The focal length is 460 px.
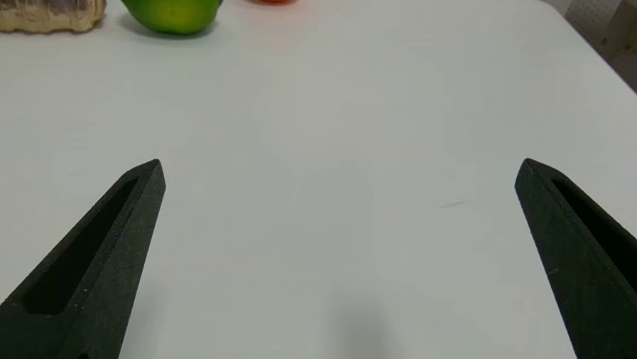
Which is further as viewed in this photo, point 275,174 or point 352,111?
point 352,111

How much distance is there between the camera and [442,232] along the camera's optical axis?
10.50 inches

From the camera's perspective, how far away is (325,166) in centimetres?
29.9

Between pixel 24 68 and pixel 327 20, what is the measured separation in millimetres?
280

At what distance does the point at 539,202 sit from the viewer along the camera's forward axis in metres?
0.111

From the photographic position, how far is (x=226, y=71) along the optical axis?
37.5 centimetres

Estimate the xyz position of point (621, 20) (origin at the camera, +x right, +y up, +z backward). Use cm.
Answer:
(53.2, 27.8, -83.5)

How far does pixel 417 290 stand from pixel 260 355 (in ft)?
0.283

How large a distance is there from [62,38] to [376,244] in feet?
1.062

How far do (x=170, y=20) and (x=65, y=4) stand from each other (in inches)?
3.38

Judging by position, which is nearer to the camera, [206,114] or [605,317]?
[605,317]

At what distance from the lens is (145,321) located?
20.1cm

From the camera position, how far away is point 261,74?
37.8 centimetres

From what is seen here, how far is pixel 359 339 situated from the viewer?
208mm

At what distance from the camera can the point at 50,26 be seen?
0.382 metres

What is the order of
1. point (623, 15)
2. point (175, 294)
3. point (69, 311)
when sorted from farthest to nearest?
point (623, 15), point (175, 294), point (69, 311)

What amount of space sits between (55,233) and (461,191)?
0.776ft

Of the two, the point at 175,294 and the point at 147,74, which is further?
the point at 147,74

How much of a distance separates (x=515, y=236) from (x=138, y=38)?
1.121ft

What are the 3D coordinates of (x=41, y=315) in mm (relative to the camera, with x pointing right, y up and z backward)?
(-44, -21, -70)

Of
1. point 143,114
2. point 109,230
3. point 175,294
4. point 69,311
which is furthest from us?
point 143,114

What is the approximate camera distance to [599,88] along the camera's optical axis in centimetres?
43.2

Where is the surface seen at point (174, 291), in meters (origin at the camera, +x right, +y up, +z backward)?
(-0.069, -0.053, -0.215)
